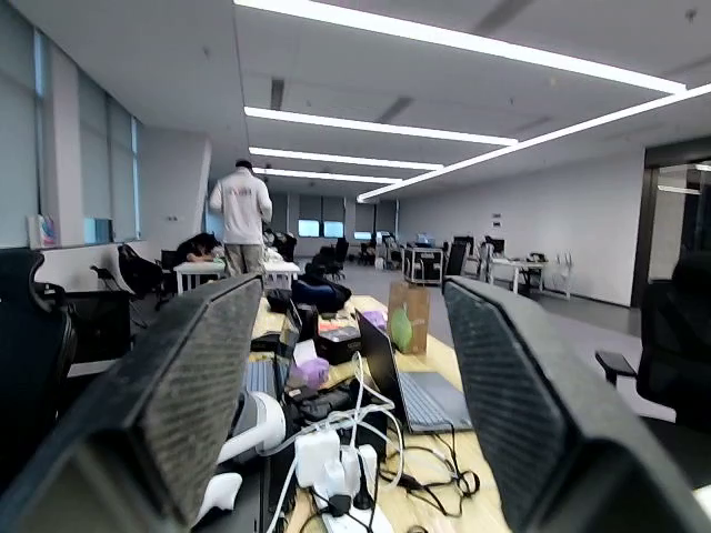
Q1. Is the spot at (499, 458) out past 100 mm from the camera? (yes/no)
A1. no

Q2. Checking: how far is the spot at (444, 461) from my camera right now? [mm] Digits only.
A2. 678

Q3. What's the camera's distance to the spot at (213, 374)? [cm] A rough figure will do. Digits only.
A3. 7

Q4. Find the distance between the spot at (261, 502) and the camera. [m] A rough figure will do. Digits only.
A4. 0.55

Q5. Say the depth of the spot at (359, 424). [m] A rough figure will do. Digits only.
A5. 0.73

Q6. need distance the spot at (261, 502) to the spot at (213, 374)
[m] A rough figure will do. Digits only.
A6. 0.61

